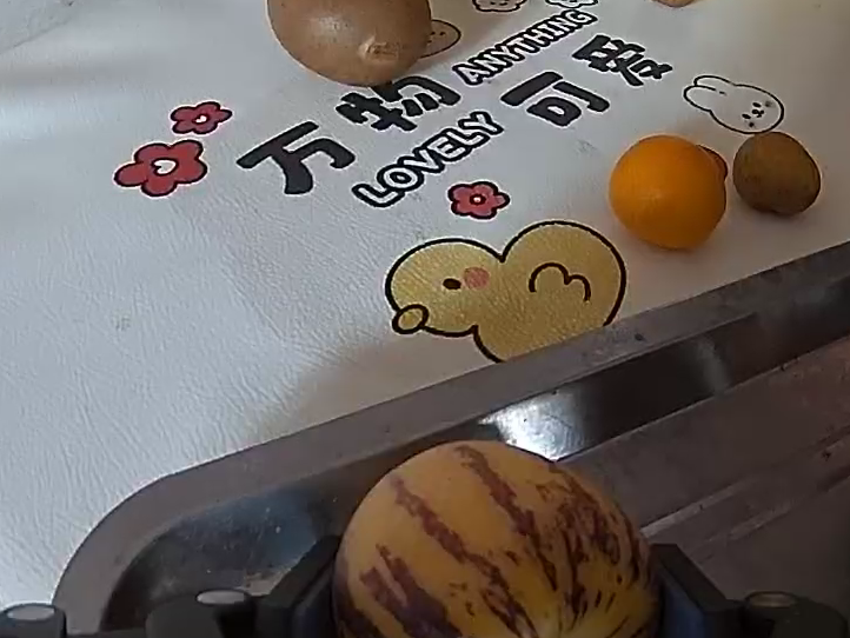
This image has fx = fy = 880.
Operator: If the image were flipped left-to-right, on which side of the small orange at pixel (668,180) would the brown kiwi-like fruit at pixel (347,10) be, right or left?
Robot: right
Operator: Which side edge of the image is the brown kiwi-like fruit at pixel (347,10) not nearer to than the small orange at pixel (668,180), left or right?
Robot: right
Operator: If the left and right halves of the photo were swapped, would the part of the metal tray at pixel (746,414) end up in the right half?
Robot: no
